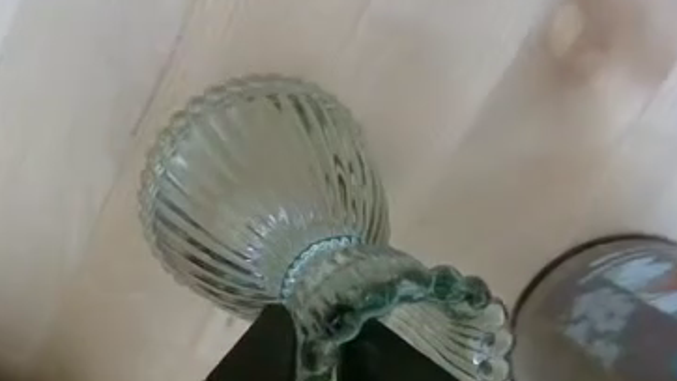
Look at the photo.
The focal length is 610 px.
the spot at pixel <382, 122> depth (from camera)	7.7 inches.
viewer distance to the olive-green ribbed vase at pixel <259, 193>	6.7 inches.
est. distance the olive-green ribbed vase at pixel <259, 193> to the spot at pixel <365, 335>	3.3 inches.
